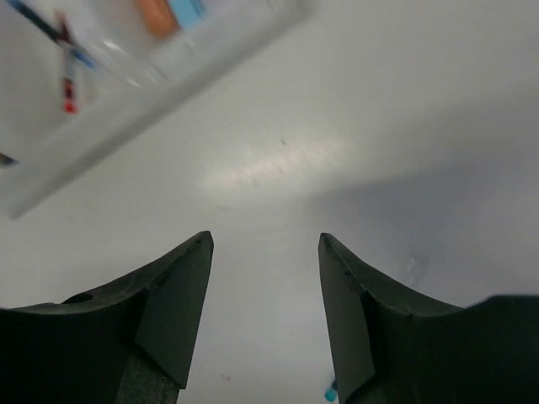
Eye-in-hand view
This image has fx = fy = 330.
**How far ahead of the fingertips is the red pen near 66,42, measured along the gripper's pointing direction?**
Roughly 0.230 metres

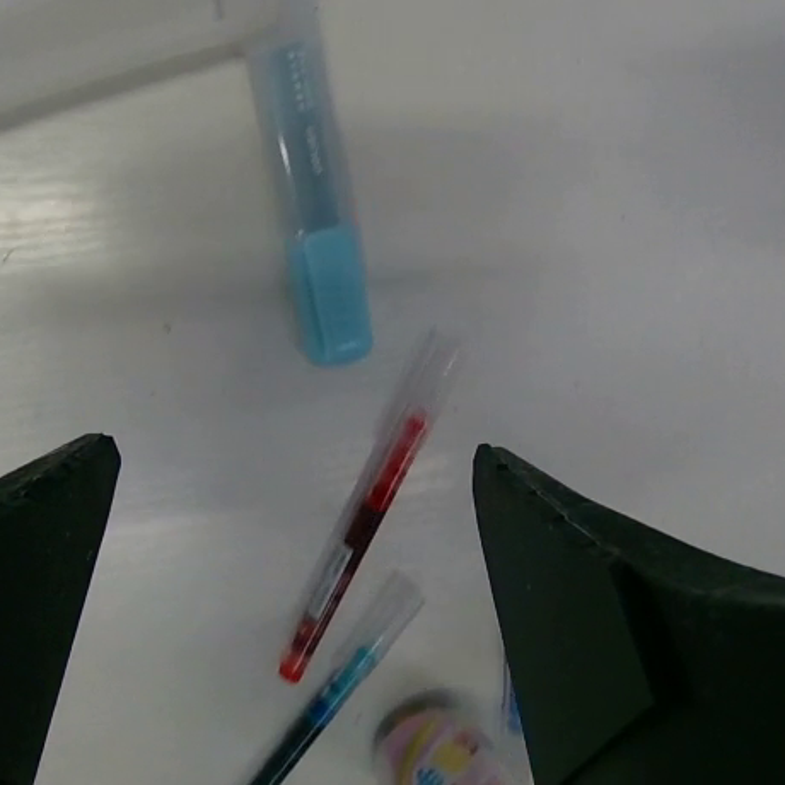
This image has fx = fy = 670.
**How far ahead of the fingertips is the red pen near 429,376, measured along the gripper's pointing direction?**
Roughly 0.075 metres

